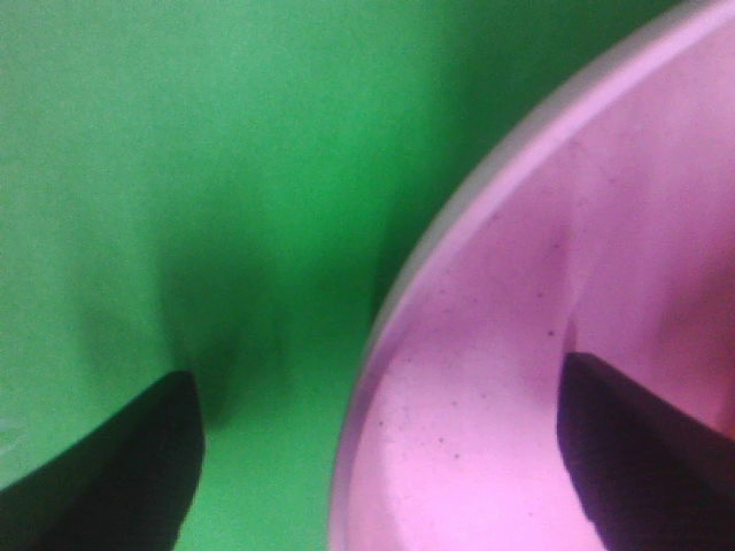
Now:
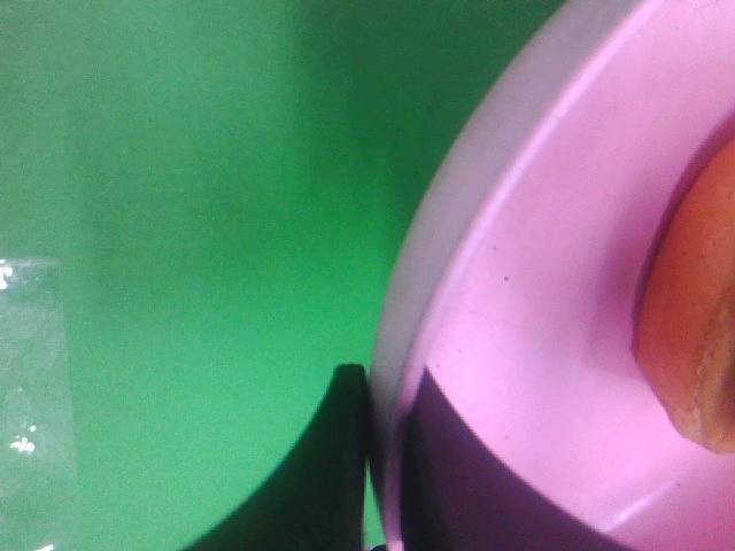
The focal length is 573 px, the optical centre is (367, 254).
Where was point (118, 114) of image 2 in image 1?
[18, 277]
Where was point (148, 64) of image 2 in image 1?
[47, 210]
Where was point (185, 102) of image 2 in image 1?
[108, 254]
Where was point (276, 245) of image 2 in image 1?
[265, 424]
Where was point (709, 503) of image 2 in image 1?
out of view
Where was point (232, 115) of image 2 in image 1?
[179, 264]
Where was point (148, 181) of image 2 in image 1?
[74, 357]
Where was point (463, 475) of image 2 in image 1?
on the gripper
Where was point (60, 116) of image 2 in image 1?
out of view
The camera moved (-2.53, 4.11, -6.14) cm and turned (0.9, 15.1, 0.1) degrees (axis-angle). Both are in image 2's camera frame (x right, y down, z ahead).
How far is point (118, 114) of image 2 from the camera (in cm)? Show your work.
Match in image 1: (18, 277)
Lens distortion: small
With the camera's turn undone = (18, 277) rotated by (-0.9, -15.1, -0.1) degrees = (-236, 294)
Disparity in x = -236 - 118 = -354 px
Pixels from centre = -236 - 367 = -603 px
Depth = (focal length * move right - pixels from centre * move ahead) / disparity = (573 * (-2.53) - (-603) * (-6.14)) / (-354) = (-1449.69 - 3702.42) / (-354) = -5152.11 / (-354) = 14.6 cm
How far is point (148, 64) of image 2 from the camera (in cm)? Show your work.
Match in image 1: (47, 210)
Lens distortion: small
With the camera's turn undone = (47, 210) rotated by (-0.9, -15.1, -0.1) degrees = (-191, 211)
Disparity in x = -191 - 148 = -339 px
Pixels from centre = -191 - 367 = -558 px
Depth = (focal length * move right - pixels from centre * move ahead) / disparity = (573 * (-2.53) - (-558) * (-6.14)) / (-339) = (-1449.69 - 3426.12) / (-339) = -4875.81 / (-339) = 14.4 cm
